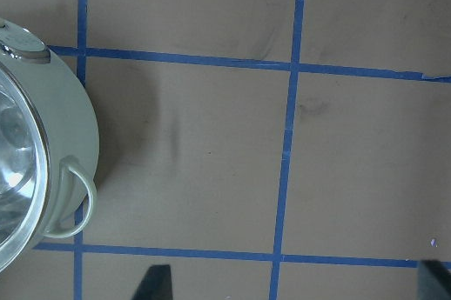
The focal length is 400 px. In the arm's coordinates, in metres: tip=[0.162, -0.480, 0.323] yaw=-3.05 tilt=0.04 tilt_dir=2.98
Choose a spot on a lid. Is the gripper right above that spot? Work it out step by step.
Lid: at (14, 167)
Going straight down, the gripper lands at: (261, 142)
Error right in the image ≈ -0.269 m
Error up in the image ≈ -0.014 m
Image right, in the arm's axes = (cos(yaw), sin(yaw)) = (cos(-3.05), sin(-3.05)) = (-0.996, -0.091)
Image up, in the arm's axes = (-sin(yaw), cos(yaw)) = (0.091, -0.996)
Move = error right × image right + error up × image up = -0.269 × (-0.996, -0.091) + (-0.014) × (0.091, -0.996) = (0.267, 0.038) m
New position = tip + move = (0.162, -0.480) + (0.267, 0.038) = (0.429, -0.442) m
Distance to move = √(0.267² + 0.038²) = 0.270 m
Lined up (within 0.02 m)? 0.270 ≥ 0.02, so no
